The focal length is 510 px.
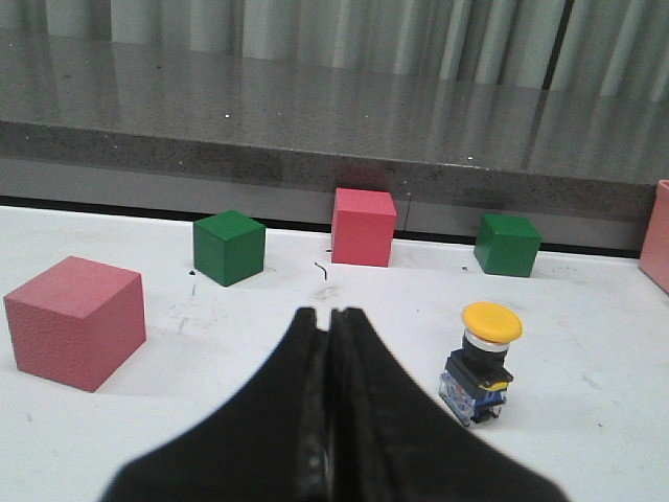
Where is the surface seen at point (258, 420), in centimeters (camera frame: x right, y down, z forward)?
(-1.0, 2.6, 7.0)

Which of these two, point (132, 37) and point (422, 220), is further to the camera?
point (132, 37)

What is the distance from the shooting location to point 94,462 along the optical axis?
29.3cm

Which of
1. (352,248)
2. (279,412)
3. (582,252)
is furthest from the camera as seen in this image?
(582,252)

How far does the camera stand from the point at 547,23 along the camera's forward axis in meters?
1.095

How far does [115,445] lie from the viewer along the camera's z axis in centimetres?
30.5

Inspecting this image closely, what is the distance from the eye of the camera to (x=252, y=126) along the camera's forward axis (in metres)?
0.613

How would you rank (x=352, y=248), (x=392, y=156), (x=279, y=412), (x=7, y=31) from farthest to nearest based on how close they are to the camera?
1. (x=7, y=31)
2. (x=392, y=156)
3. (x=352, y=248)
4. (x=279, y=412)

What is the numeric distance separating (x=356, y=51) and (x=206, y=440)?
1152mm

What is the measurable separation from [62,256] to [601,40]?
3.754 feet

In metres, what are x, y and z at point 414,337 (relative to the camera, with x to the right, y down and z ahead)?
(0.066, 0.092, 0.430)

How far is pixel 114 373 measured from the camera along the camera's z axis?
1.168 ft

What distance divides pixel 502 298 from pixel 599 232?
0.610 ft

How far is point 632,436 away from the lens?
35.5 centimetres

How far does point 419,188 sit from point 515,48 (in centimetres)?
74.1

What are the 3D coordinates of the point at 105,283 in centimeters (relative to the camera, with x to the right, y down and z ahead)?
(-15.5, 3.8, 34.8)

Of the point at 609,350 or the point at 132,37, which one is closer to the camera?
the point at 609,350

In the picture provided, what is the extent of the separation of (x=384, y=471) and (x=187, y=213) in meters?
0.555

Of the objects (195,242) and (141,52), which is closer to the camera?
(195,242)

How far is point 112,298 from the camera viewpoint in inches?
13.28

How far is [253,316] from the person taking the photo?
43.3 centimetres

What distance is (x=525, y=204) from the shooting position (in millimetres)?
578

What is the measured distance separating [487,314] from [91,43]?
102.5 cm
